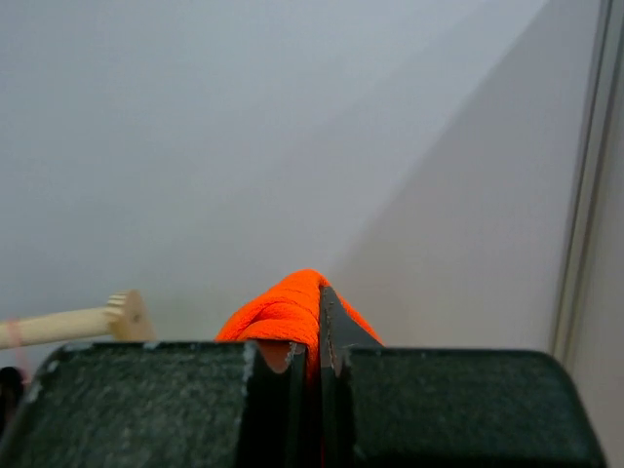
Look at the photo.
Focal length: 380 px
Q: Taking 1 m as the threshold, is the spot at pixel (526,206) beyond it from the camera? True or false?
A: False.
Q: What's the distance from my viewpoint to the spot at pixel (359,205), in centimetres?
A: 58.7 cm.
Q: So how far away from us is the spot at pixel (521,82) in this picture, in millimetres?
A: 509 mm.
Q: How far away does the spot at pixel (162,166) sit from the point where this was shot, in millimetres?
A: 529 mm.
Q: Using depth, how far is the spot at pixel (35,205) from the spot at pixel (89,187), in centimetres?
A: 8.8 cm.
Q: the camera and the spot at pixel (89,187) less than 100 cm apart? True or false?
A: True.
